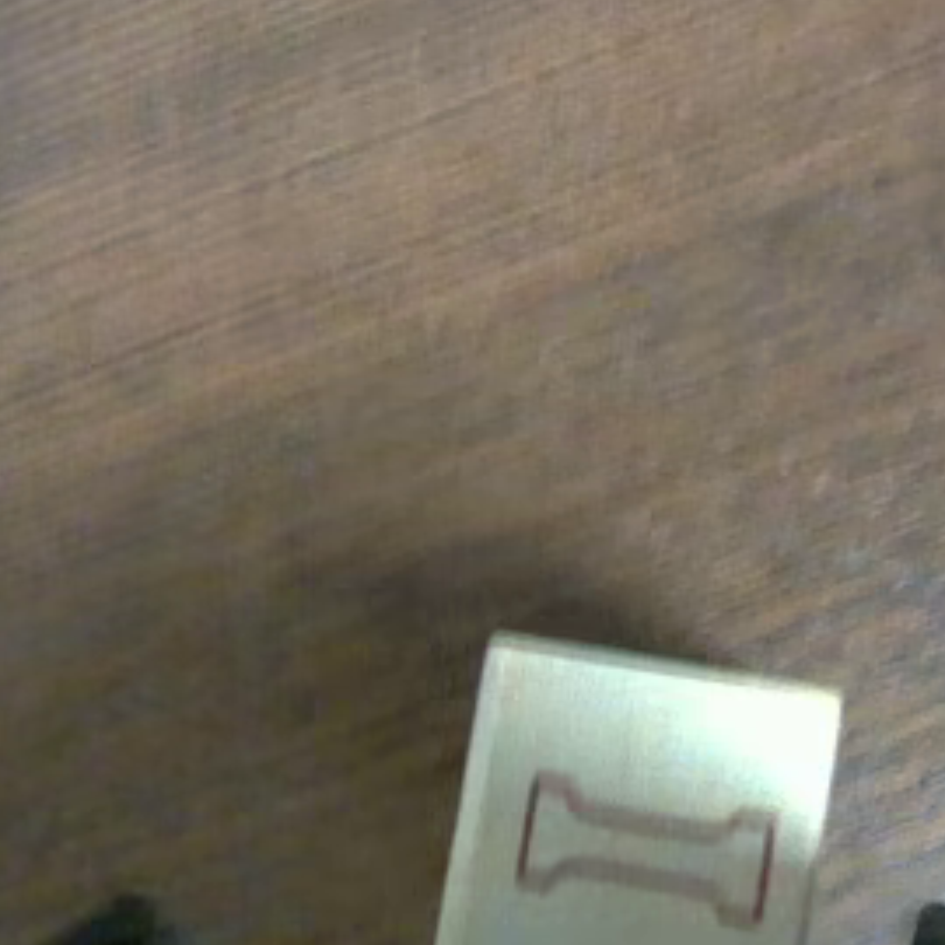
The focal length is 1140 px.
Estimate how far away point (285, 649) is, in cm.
12.8
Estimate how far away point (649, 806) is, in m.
0.092
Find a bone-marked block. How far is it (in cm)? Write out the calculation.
Location: (652, 761)
Edge pixels: (460, 823), (811, 885)
Apparent size = sqrt((811 - 460)**2 + (885 - 823)**2) = 356 px
Physical size ~ 2.9 cm
Distance = focal length * physical size / apparent size = 1140 * 2.9 / 356 = 9.3 cm
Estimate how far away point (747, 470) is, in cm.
12.9
